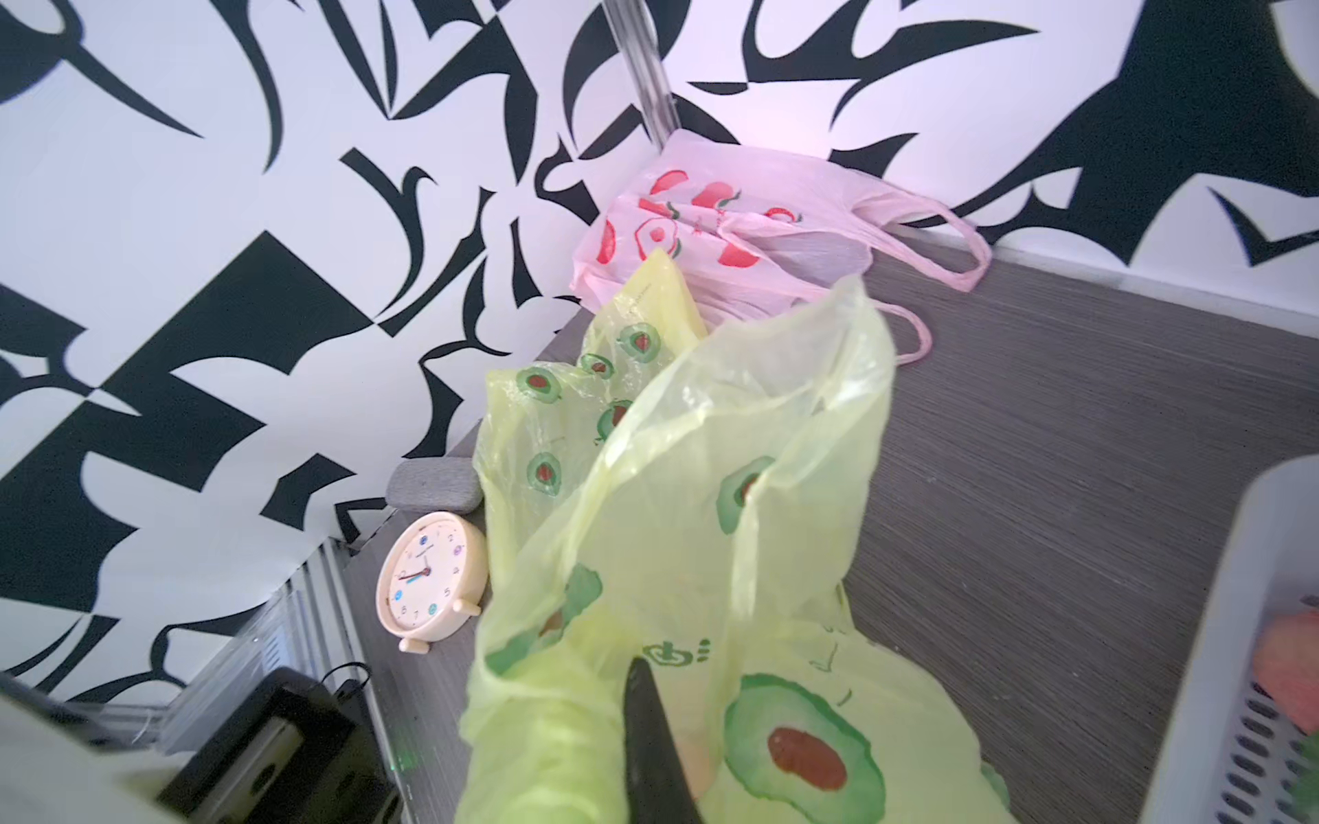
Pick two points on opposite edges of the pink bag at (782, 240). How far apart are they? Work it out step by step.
Real span ≈ 44.3 cm
Edges: (600, 215), (985, 269)
Span in the image = √((985 − 600)² + (269 − 215)²) = 389 px
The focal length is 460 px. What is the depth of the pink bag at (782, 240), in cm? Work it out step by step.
Distance = focal length × real span ÷ span in the image = 460 × 44.3 ÷ 389 = 52.4 cm
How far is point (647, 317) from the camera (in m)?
0.508
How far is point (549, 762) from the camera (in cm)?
7.0
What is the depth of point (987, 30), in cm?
35.2
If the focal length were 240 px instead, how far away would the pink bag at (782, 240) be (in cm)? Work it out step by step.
Distance = focal length × real span ÷ span in the image = 240 × 44.3 ÷ 389 = 27.3 cm
